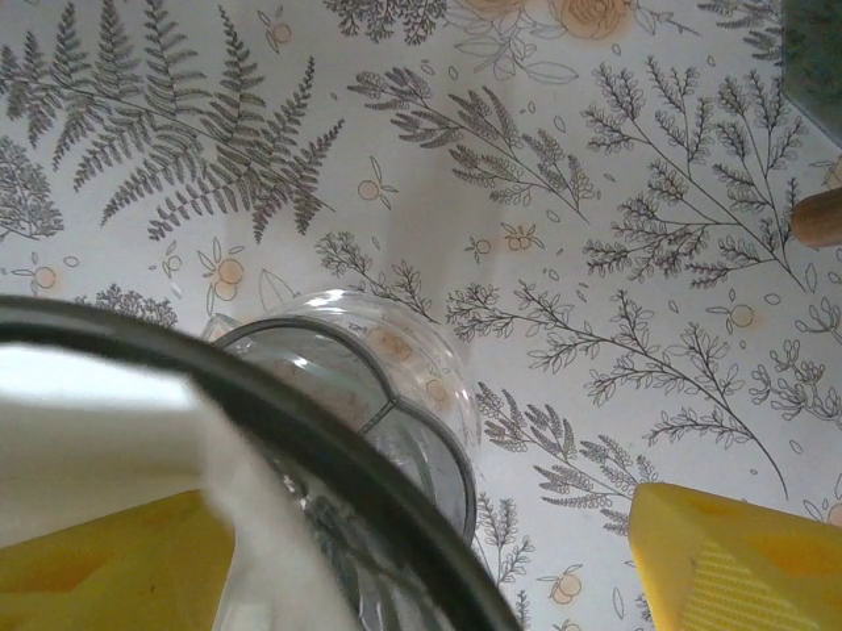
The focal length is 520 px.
Q1. If a printed copy of the photo were rotated by 180 degrees once, where would the flowered table cover near (569, 178) be, right or left?
[1] left
[2] right
A1. [1]

Q2. Which side edge of the frame is the wooden handle near (817, 216) closest to: right or left?
[1] right
[2] left
A2. [1]

